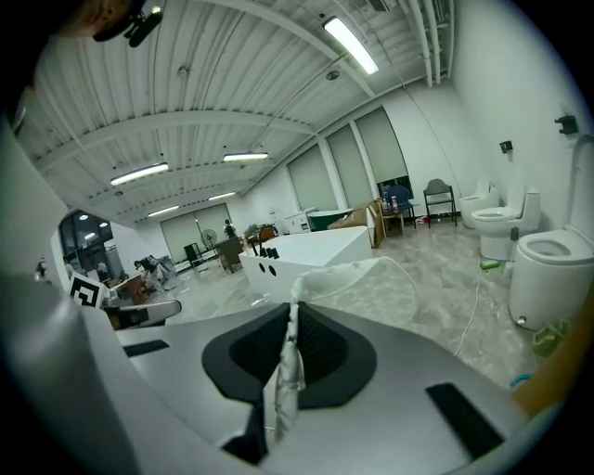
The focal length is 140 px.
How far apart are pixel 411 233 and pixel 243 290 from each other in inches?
115.04

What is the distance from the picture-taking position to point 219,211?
5479 millimetres

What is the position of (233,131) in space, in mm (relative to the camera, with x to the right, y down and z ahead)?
(-1355, -2213, 2428)

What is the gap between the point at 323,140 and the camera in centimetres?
336.9

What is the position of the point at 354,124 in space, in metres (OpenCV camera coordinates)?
(1.358, -2.632, 2.691)

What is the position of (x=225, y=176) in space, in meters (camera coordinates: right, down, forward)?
(-2.613, -2.120, 4.545)

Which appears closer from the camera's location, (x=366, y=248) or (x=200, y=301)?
(x=366, y=248)

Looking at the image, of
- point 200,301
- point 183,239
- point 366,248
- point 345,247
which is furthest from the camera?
point 183,239

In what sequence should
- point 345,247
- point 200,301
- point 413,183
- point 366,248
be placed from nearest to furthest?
point 345,247 → point 366,248 → point 200,301 → point 413,183

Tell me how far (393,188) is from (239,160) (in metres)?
4.190

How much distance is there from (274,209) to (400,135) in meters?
4.759

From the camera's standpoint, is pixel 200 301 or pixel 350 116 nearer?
pixel 200 301

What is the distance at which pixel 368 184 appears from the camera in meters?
3.100

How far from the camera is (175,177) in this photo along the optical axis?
2.808 metres

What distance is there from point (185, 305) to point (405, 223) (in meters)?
4.627

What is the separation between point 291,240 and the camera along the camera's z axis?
160.9 cm

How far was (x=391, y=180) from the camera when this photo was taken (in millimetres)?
2690

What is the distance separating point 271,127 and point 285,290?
343.5 cm

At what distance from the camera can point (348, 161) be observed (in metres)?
3.256

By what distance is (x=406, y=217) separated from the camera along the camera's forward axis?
2591mm

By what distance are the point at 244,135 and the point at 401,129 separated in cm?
341.5

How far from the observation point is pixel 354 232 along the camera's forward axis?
1.141m

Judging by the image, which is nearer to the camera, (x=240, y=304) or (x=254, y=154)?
(x=240, y=304)
